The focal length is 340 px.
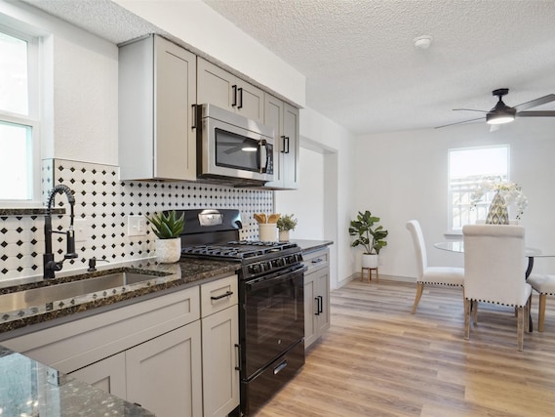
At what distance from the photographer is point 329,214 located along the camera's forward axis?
525cm

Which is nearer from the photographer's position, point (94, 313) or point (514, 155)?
point (94, 313)

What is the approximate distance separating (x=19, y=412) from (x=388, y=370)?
2596 millimetres

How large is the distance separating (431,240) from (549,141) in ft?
6.68

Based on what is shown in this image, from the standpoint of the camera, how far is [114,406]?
519 millimetres

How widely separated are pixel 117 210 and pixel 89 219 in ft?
0.60

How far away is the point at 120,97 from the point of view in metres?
2.01

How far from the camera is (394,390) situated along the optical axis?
7.64 feet

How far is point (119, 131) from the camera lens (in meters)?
2.01

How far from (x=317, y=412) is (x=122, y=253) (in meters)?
1.51

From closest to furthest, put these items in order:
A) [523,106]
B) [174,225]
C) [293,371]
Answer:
[174,225] < [293,371] < [523,106]

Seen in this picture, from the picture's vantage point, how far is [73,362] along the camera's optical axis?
1.17 meters

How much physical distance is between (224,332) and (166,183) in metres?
1.05

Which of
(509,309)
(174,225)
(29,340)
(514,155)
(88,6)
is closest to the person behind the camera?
(29,340)

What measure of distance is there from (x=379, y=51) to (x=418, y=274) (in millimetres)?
2450

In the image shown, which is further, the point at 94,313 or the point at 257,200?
the point at 257,200

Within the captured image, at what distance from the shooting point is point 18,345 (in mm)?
1027

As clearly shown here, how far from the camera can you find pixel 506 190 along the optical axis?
11.7 ft

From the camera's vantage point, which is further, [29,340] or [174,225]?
[174,225]

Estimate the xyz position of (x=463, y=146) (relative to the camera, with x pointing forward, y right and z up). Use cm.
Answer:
(522, 282, 93)

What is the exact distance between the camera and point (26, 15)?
160 cm

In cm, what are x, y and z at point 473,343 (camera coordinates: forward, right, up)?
(314, 178, -122)

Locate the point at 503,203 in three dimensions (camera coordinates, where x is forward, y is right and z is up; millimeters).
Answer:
(3539, 2320, 50)
